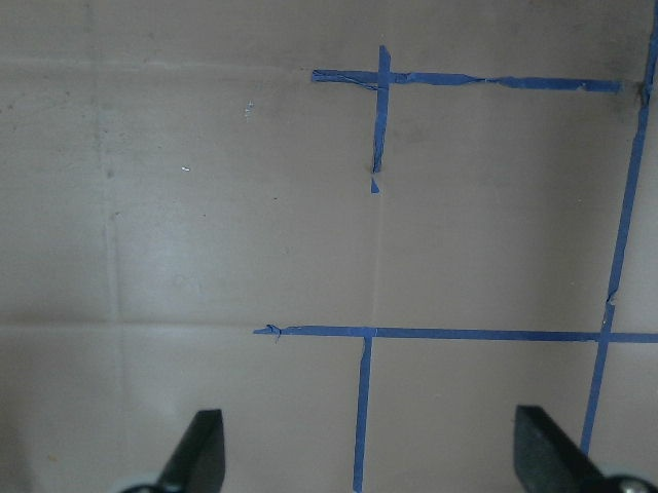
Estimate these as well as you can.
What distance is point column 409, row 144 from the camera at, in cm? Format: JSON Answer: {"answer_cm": 43}
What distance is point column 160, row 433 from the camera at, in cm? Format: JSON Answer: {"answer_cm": 49}
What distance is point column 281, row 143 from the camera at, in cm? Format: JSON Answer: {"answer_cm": 43}
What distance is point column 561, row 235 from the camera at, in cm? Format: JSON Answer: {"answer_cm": 46}
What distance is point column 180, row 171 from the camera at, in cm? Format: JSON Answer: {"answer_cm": 43}
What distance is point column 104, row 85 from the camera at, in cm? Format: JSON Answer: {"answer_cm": 41}
